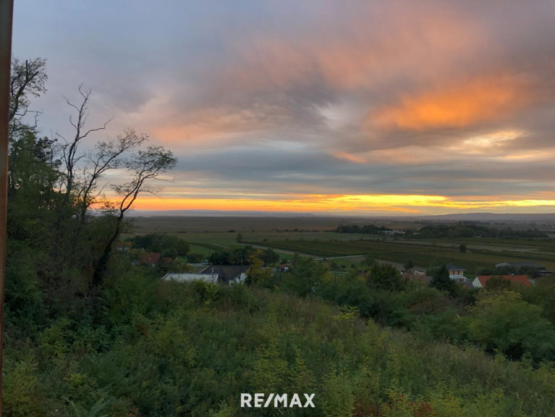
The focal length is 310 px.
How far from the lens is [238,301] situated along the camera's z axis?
1068 centimetres

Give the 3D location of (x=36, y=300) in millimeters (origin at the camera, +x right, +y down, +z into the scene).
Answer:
(-5107, 1940, 6602)

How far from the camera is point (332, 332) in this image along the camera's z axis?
7.84 metres

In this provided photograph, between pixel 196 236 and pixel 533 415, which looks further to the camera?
pixel 196 236

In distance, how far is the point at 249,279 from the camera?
21.4 metres

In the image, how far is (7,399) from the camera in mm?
3340

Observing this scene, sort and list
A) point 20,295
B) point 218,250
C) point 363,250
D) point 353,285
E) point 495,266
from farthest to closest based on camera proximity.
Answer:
point 363,250, point 495,266, point 218,250, point 353,285, point 20,295

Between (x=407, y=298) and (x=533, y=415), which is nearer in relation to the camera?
(x=533, y=415)

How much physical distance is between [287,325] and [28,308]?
571 cm

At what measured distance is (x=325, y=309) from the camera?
32.9 ft

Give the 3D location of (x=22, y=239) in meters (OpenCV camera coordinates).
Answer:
(-6.68, 0.80, 8.14)

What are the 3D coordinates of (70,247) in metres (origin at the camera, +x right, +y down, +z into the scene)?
(-5.60, 1.05, 8.43)

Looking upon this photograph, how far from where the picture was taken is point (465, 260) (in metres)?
49.2

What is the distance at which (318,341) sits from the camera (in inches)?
266

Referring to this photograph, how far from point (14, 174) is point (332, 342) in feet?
29.5

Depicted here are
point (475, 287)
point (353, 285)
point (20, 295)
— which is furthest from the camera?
point (475, 287)

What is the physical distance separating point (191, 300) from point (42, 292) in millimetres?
3727

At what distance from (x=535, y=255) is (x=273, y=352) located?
196 ft

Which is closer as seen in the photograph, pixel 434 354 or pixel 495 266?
pixel 434 354

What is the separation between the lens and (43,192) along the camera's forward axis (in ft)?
28.4

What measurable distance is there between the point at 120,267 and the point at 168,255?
11.7m

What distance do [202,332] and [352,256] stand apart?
40.6m

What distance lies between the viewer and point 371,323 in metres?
8.26
